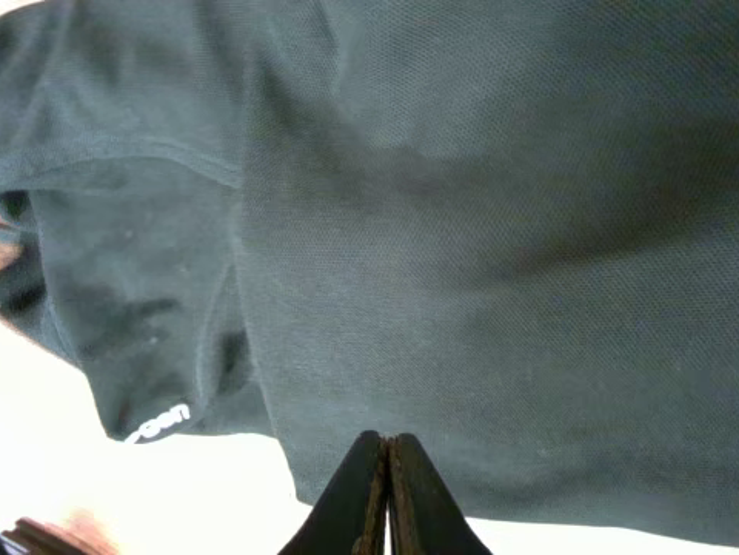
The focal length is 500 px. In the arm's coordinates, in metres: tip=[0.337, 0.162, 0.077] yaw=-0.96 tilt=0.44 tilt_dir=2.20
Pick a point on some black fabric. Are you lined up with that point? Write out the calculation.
Black fabric: pixel (479, 222)
Spot straight below the gripper: (483, 302)
Gap right in the image ≈ -0.005 m
Gap up in the image ≈ 0.023 m
Image right, in the arm's axes = (cos(yaw), sin(yaw)) = (cos(-0.96), sin(-0.96)) = (0.574, -0.819)
Image up, in the arm's axes = (-sin(yaw), cos(yaw)) = (0.819, 0.574)
Move = gap right × image right + gap up × image up = -0.005 × (0.574, -0.819) + 0.023 × (0.819, 0.574) = (0.016, 0.017) m
New position = tip + move = (0.337, 0.162) + (0.016, 0.017) = (0.353, 0.179) m
Distance to move = √(0.016² + 0.017²) = 0.023 m
Lined up (within 0.02 m)? 0.023 ≥ 0.02, so no
